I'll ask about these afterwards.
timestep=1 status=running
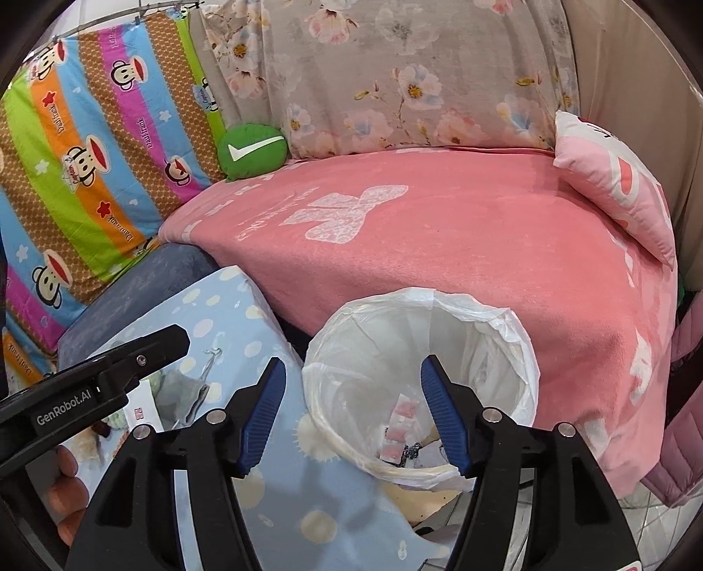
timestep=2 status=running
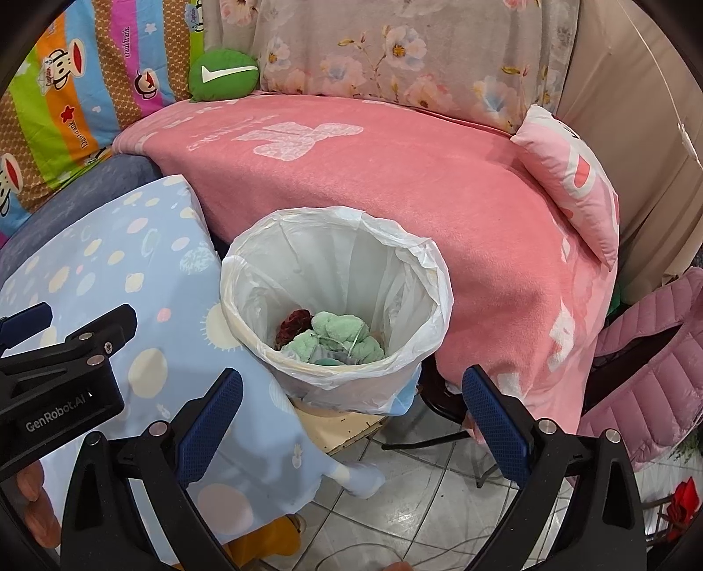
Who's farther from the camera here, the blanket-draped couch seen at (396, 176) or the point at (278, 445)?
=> the blanket-draped couch seen at (396, 176)
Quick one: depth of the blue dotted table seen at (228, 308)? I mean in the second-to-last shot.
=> 46.1 cm
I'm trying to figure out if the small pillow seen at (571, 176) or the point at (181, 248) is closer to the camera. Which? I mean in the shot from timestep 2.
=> the point at (181, 248)
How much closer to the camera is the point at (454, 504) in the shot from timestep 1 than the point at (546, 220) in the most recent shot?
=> 5.9 cm
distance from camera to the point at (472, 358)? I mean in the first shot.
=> 35.0 cm
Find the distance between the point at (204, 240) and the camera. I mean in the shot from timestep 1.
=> 73.0 cm
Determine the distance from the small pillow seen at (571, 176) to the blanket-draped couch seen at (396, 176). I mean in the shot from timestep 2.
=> 39.2 cm
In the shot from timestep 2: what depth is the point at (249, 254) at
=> 31.7 cm
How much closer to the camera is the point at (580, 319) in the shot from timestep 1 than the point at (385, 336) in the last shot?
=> 17.8 cm
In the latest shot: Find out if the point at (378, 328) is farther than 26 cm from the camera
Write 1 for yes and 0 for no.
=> 1
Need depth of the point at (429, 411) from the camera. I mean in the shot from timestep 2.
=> 90.0 cm
